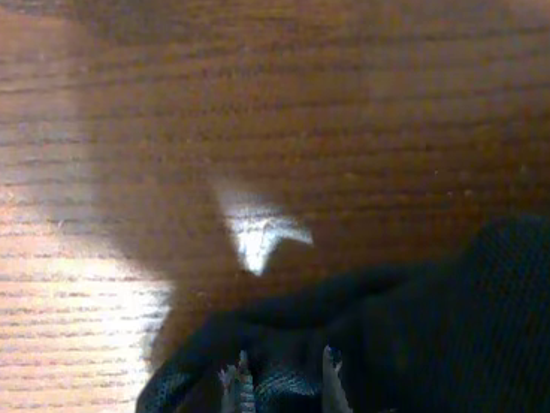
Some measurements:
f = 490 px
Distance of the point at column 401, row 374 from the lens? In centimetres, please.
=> 8.5 cm from the camera.
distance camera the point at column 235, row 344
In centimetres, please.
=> Somewhere near 9.1 cm.
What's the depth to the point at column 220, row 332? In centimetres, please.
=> Depth: 9.5 cm.
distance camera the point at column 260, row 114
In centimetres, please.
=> That's 8.9 cm.
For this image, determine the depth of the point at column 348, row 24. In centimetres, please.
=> Maybe 8.3 cm.
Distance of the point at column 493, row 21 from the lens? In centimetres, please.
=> I'd estimate 8.3 cm.
